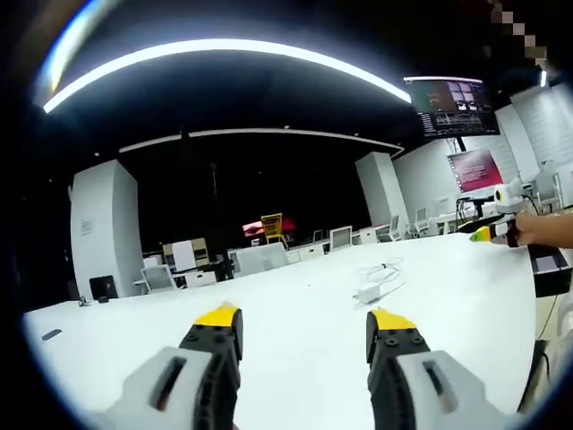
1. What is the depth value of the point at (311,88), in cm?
It's about 221.6 centimetres away.
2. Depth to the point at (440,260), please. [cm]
Looks like 43.9 centimetres.
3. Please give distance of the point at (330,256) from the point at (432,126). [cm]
~96.4 centimetres
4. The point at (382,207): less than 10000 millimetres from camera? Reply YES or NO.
YES.
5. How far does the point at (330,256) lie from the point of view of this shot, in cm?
About 116.7 centimetres.
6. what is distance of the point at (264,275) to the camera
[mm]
Depth: 981 millimetres.
